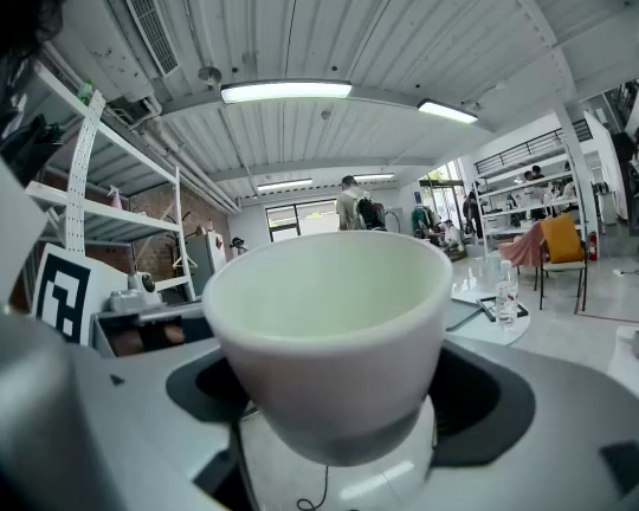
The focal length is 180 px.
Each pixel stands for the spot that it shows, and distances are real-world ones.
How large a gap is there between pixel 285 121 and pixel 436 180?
5.298 metres

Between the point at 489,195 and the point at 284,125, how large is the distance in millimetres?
3854

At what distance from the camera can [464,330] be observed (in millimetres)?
474

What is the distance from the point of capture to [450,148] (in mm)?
3247

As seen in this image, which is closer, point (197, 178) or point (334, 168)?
point (197, 178)

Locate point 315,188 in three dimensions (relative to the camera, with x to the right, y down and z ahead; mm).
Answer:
(-134, -1881, 4840)

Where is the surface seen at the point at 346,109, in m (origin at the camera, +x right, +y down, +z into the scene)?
(0.332, -2.020, 2.019)

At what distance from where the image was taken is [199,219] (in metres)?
3.095

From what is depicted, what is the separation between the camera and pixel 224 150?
249.4 centimetres

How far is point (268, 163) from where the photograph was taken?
3.254 m

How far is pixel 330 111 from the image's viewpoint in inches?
80.48

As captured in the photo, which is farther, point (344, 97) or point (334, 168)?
point (334, 168)

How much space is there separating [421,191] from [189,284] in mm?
6314

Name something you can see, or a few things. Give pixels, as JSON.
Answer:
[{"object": "cup", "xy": [328, 325]}]

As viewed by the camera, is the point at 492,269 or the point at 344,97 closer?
the point at 344,97

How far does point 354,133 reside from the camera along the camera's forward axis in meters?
2.624

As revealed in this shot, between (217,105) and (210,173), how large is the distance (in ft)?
6.533

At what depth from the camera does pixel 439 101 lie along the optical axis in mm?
1760
